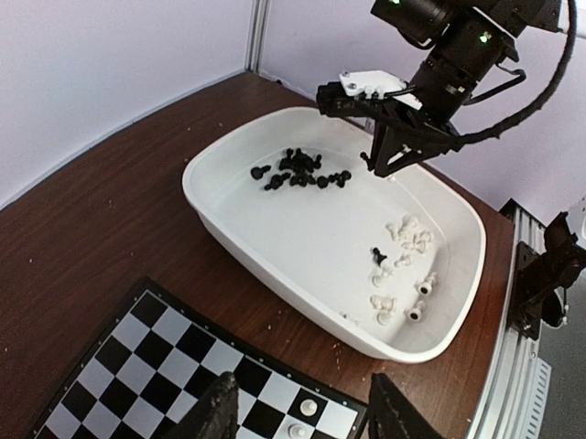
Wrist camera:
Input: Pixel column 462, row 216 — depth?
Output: Close to 40.3 cm.
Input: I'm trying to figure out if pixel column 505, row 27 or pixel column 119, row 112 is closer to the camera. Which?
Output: Pixel column 505, row 27.
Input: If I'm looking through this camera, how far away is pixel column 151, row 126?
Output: About 49.4 cm from the camera.
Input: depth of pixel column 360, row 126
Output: Maybe 61.1 cm.
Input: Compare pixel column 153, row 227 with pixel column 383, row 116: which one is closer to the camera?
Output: It looks like pixel column 383, row 116 is nearer.
